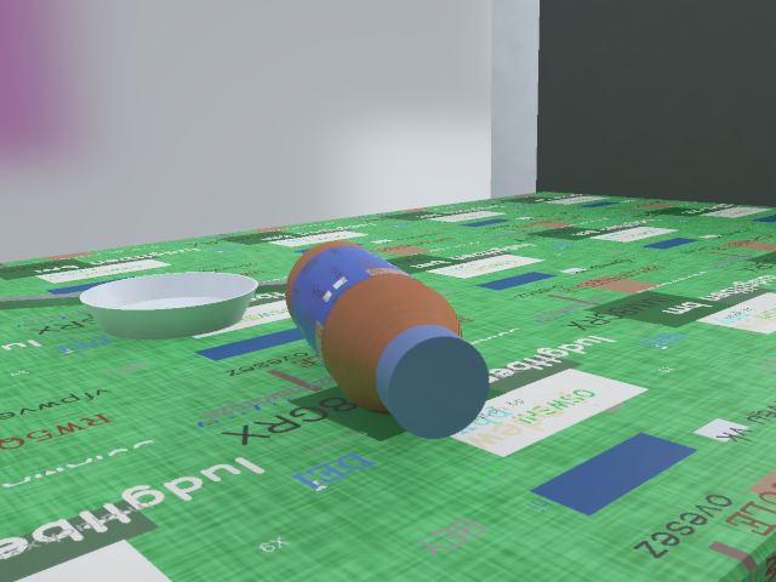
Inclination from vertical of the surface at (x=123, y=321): 28 degrees
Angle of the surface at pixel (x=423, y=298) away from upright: 63 degrees
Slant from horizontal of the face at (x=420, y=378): 90 degrees
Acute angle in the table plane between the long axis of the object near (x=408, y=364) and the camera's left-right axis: 74 degrees
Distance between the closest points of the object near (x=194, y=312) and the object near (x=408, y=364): 4.0 cm
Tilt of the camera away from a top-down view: 77 degrees
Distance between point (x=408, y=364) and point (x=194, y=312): 16.7 cm
